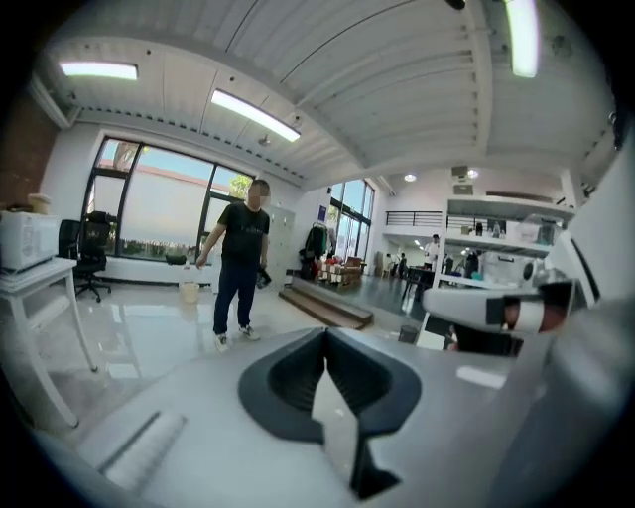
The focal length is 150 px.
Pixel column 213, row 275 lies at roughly two hundred forty-six centimetres from the camera.
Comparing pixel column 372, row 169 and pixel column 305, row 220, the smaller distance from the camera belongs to pixel column 372, row 169.
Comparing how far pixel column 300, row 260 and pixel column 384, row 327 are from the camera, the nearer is pixel column 384, row 327.
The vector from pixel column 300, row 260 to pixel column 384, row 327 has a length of two hundred seventy centimetres.
